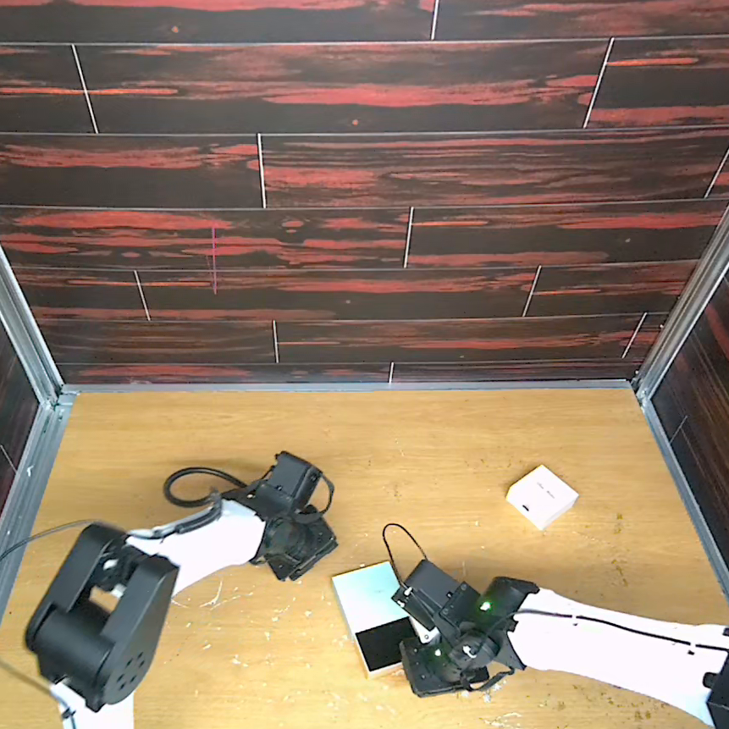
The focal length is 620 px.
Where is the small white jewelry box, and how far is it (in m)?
(541, 498), 1.030 m
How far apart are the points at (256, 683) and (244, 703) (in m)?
0.030
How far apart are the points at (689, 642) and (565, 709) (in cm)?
41.8
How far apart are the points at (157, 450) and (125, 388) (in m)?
0.187
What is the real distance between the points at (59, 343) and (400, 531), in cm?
76.2
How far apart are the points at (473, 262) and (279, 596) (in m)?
0.620
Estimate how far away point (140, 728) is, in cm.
84.1
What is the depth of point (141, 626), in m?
0.494
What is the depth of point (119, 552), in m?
0.545
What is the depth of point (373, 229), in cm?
97.2
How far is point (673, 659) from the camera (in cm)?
48.1
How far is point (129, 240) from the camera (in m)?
0.987
